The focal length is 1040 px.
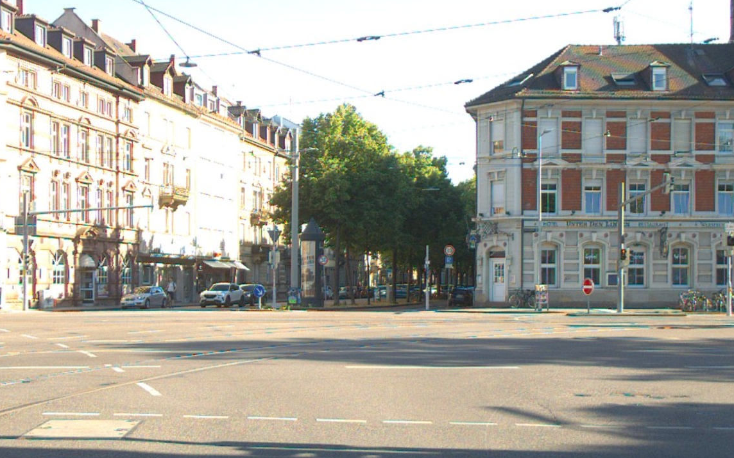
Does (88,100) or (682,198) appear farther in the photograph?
(88,100)

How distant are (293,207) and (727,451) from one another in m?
52.8

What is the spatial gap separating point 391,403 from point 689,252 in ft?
166

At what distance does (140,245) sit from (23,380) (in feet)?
206

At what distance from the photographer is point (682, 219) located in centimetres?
5920

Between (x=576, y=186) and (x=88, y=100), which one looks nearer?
(x=576, y=186)

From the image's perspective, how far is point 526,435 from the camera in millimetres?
10033

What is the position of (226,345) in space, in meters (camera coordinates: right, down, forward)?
(-2.88, 2.27, 20.95)

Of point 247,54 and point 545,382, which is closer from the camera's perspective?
point 545,382

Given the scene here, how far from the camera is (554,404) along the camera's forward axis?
12455mm

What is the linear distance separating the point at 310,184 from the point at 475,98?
44.2 feet

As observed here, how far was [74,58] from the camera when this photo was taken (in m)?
70.7

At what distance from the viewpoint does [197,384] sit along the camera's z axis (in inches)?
529

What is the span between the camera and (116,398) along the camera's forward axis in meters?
11.8

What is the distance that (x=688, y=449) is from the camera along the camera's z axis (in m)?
9.54

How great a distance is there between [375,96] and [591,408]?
13.1m

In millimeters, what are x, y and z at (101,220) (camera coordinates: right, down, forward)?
(-18319, -559, 70455)

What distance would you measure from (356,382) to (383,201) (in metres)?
55.1

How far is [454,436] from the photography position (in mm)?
9832

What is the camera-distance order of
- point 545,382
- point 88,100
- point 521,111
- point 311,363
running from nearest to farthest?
point 545,382 → point 311,363 → point 521,111 → point 88,100

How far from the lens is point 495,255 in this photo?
59908mm

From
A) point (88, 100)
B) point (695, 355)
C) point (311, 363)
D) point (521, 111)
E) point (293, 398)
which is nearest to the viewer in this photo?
point (293, 398)

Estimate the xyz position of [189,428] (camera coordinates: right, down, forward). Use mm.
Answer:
(-1680, 1806, 9685)
